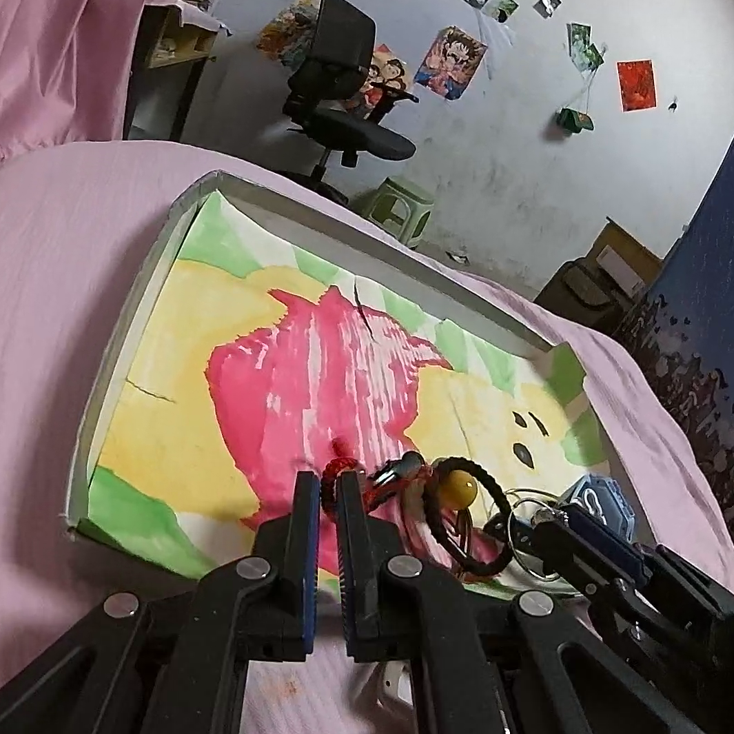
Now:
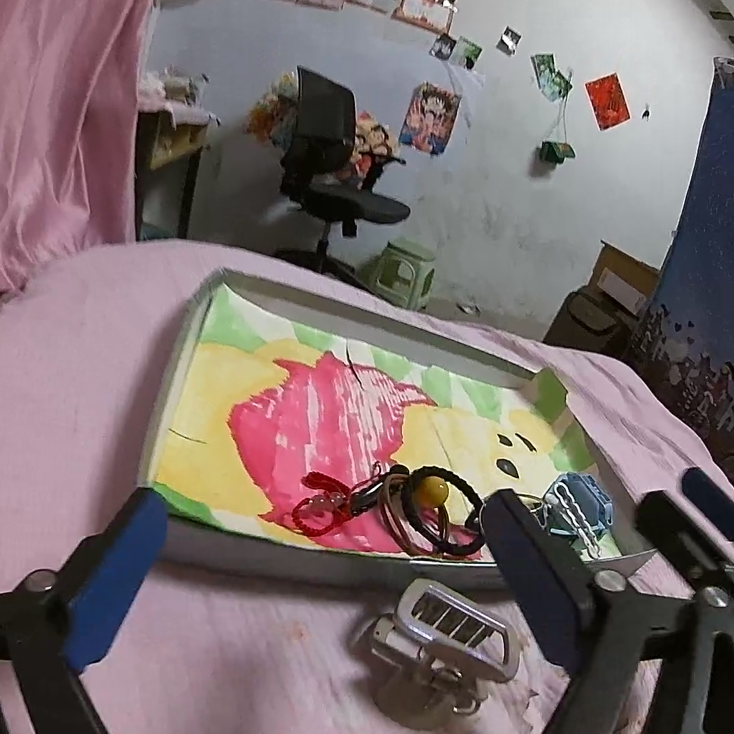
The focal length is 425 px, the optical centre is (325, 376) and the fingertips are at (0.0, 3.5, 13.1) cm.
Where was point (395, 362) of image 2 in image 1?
[408, 309]
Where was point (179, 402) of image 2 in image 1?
[142, 339]
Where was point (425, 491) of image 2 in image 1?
[450, 488]
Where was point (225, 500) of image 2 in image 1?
[195, 496]
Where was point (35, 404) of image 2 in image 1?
out of view
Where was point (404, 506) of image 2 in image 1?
[425, 508]
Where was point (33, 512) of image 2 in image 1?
out of view
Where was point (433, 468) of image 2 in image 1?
[461, 460]
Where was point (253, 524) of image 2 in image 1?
[233, 536]
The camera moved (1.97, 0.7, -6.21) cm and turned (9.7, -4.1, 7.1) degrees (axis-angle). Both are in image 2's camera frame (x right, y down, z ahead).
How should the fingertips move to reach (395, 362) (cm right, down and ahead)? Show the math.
In image 1: (408, 309)
Lens distortion: small
Without the rotation = (408, 309) rotated by (-9.7, 4.1, -7.1) degrees = (434, 369)
Disparity in x = 434 − 395 = 39 px
Pixels from centre = 434 − 325 = 109 px
Depth = (focal length × move right − pixels from centre × move ahead) ÷ disparity = (425 × 1.97 − 109 × (-6.21)) ÷ 39 = (837.25 − (-676.89)) ÷ 39 = 1514.14 ÷ 39 = 38.8 cm
Right of the camera = (x − centre x) × depth ÷ focal length = (395 − 325) × 38.8 ÷ 425 = 6.4 cm
Down from the camera = (y − centre y) × depth ÷ focal length = (362 − 376) × 38.8 ÷ 425 = -1.3 cm
From the fingertips = (right, down, depth) − fingertips = (6.4, -1.3, 38.8) − (0.0, 3.5, 13.1) = (6.4, -4.8, 25.7) cm
Between the fingers? no
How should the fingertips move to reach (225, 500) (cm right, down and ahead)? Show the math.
In image 1: (195, 496)
Lens distortion: small
Without the rotation = (195, 496) rotated by (-9.7, 4.1, -7.1) degrees = (241, 590)
Disparity in y = 590 − 500 = 90 px
Pixels from centre = 590 − 376 = 214 px
Depth = (focal length × move down − pixels from centre × move ahead) ÷ disparity = (425 × 0.7 − 214 × (-6.21)) ÷ 90 = (297.5 − (-1328.94)) ÷ 90 = 1626.44 ÷ 90 = 18.1 cm
Right of the camera ≈ -4.5 cm
Down from the camera ≈ 5.6 cm
From the fingertips = (right, down, depth) − fingertips = (-4.5, 5.6, 18.1) − (0.0, 3.5, 13.1) = (-4.5, 2.1, 5.0) cm
Between the fingers? no
